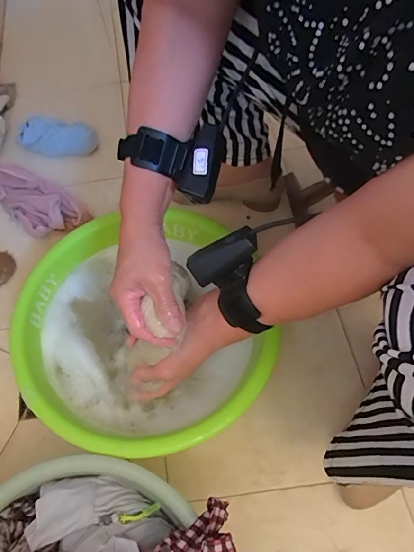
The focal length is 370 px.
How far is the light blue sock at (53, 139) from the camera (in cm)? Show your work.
Edges: (19, 132), (98, 144)
Actual size ≈ 16.3 cm
Size in pixels = sqrt((98 - 19)^2 + (144 - 132)^2) = 80 px
Depth = focal length * actual size / size in pixels = 370 * 16.3 / 80 = 75.4 cm
